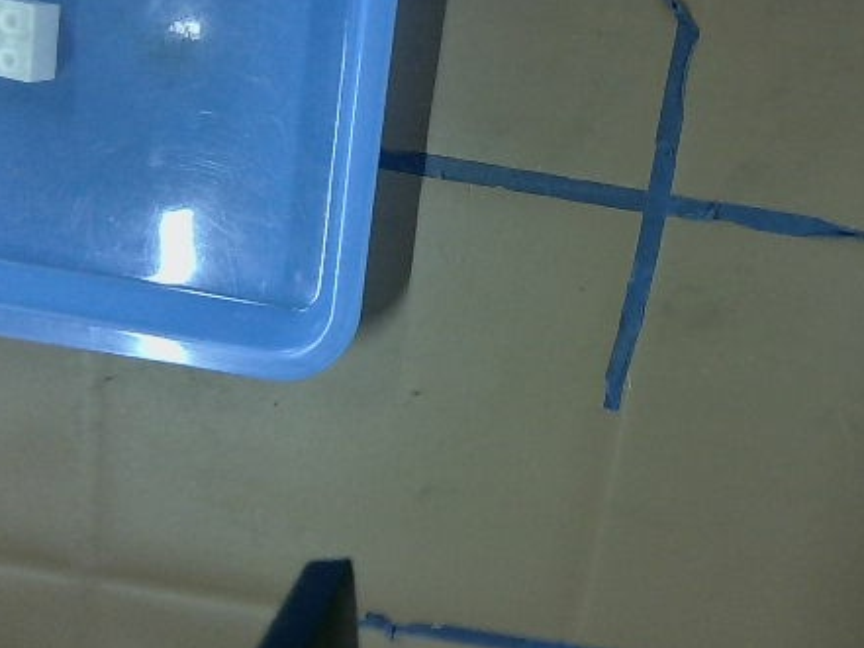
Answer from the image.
the blue tray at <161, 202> distance from viewpoint: 16 inches
the white block at <4, 32> from fingertips, gripper axes: left: 9 inches, up: 5 inches, forward: 9 inches
the blue tray sideways correction: left: 8 inches
the blue tray offset above or below gripper aim (wrist camera): up: 2 inches
